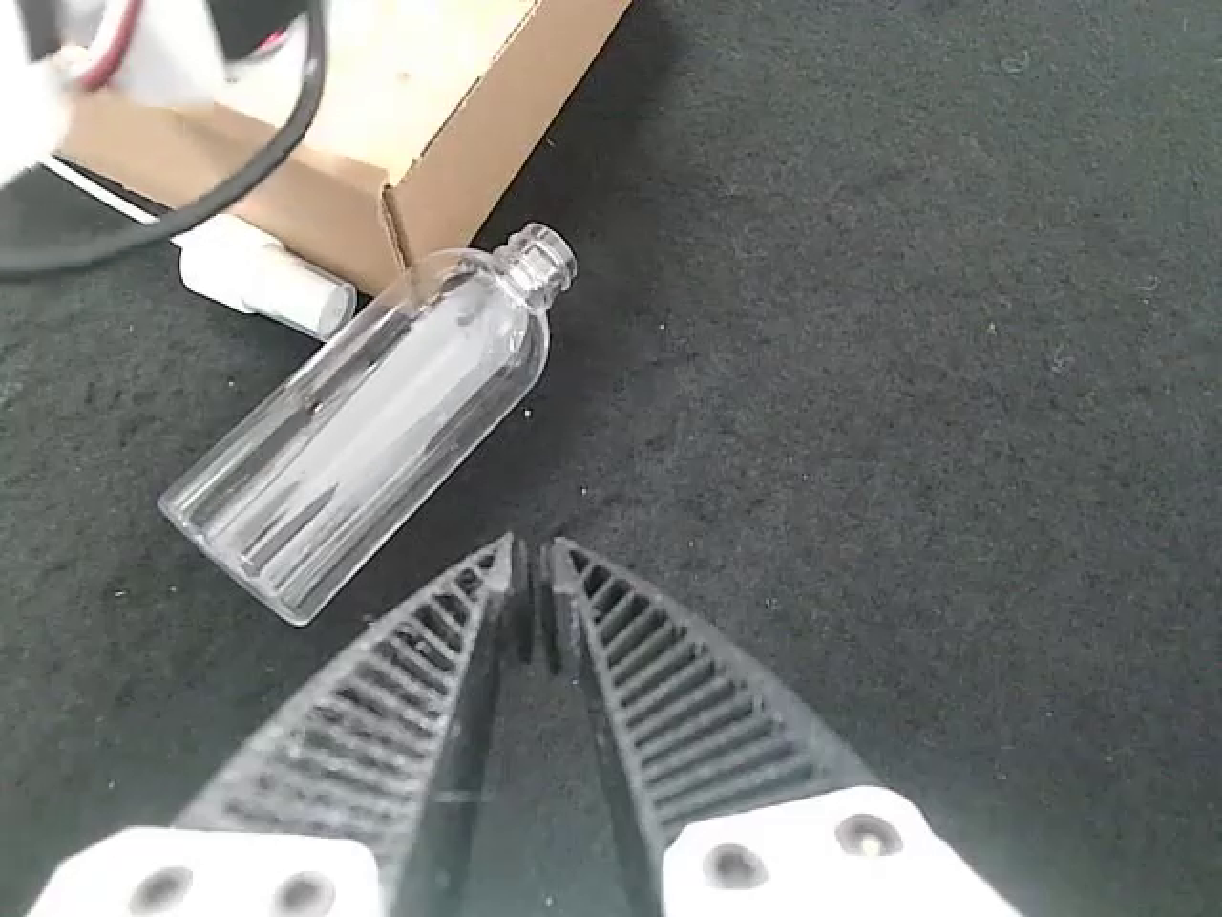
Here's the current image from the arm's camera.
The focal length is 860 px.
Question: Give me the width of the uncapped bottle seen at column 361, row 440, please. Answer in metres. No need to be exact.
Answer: Just about 0.04 metres.

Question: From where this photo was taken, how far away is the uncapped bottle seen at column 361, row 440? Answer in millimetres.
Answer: It's 178 millimetres away.

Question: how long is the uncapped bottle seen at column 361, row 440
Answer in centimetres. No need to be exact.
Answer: Estimated 10 centimetres.

